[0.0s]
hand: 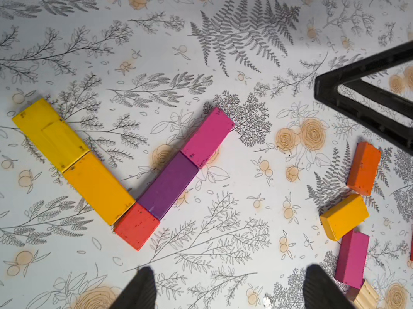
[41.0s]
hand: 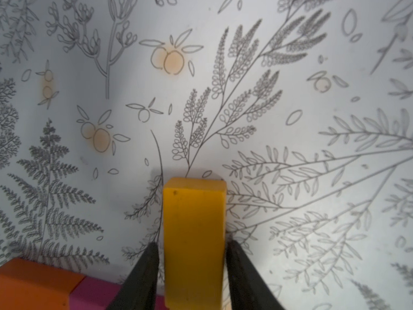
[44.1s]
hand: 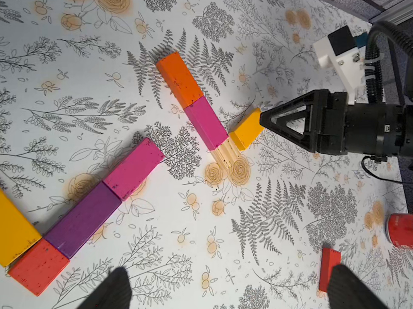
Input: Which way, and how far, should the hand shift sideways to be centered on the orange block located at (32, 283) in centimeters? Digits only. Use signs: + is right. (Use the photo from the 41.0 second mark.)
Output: -9.9
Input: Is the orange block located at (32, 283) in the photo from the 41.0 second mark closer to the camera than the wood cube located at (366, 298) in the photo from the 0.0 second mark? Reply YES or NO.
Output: YES
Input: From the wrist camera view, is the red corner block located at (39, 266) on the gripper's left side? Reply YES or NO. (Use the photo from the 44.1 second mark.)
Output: YES
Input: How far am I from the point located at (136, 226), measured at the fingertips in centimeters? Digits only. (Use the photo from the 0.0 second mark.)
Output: 17.0
